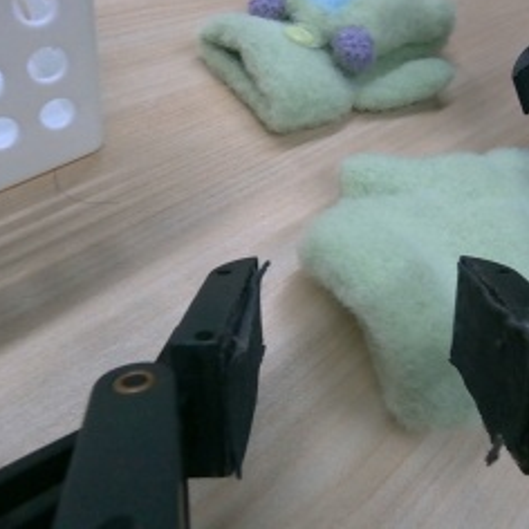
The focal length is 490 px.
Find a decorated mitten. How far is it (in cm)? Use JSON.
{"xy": [328, 52], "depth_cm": 18.7}
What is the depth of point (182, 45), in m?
0.191
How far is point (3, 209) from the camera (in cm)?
13.2
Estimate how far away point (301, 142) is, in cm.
17.9
